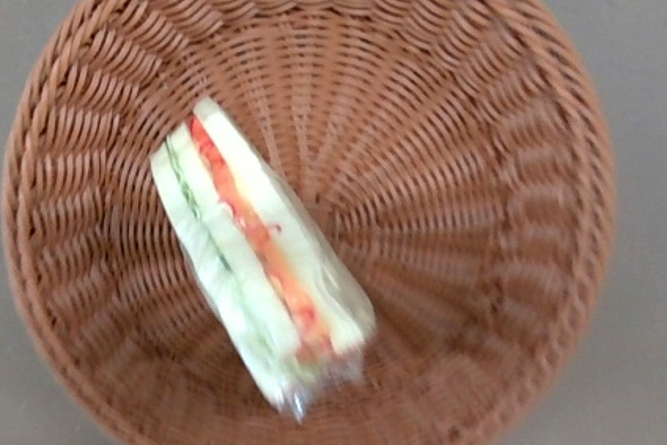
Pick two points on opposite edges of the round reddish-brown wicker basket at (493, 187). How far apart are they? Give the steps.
Real span ~ 28.8 cm
Edge pixels: (3, 212), (612, 212)
Span in pixels = 612 - 3 = 609 px
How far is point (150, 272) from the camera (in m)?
0.34
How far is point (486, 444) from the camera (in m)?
0.32
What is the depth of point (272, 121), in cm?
31.7
